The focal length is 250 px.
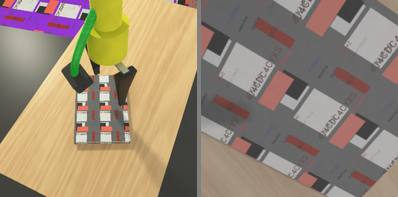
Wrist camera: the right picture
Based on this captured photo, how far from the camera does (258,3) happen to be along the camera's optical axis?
0.441ft

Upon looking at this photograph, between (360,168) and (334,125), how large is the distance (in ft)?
0.127

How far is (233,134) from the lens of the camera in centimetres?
16.4

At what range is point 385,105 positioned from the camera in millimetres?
161

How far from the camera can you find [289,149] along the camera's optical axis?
17.0 cm

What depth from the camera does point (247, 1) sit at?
13.4 cm

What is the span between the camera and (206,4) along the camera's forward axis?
133mm

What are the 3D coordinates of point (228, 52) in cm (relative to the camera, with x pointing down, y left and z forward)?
(-2.7, 4.2, 14.3)

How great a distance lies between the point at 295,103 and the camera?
0.158 meters

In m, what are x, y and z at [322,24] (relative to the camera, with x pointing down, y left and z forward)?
(-0.041, -0.012, 0.141)

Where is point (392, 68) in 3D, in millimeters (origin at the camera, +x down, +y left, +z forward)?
(-17, -54, 152)

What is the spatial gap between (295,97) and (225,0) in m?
0.069

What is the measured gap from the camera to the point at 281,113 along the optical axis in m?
0.160

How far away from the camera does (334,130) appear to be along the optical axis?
16.6 centimetres
